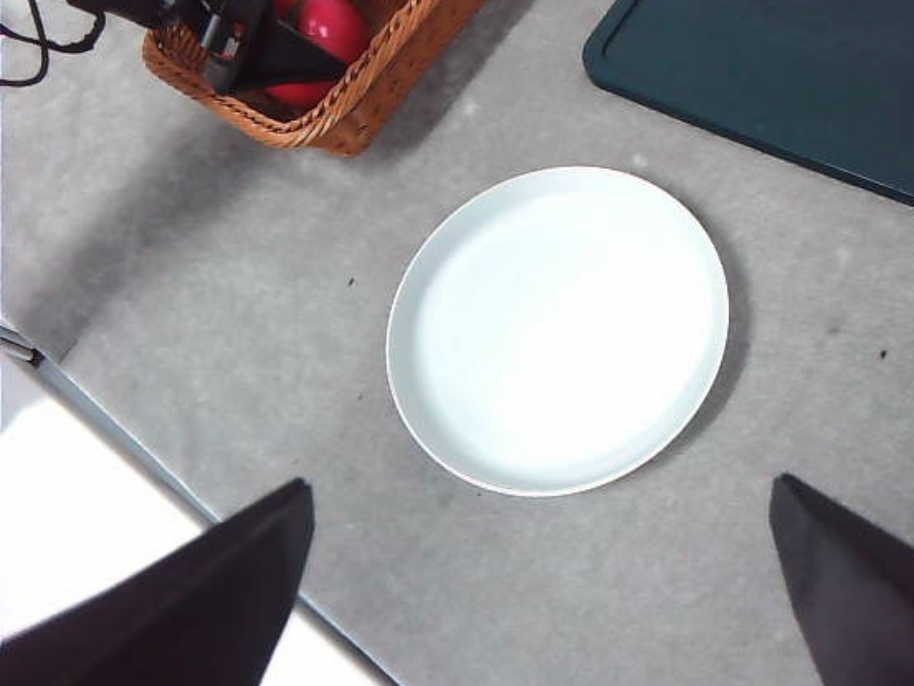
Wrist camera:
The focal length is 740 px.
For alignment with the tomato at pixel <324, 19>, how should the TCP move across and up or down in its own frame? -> 13.3 centimeters to the left, then 7.9 centimeters up.
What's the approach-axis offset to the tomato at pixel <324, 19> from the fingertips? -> Around 38.9 centimeters.
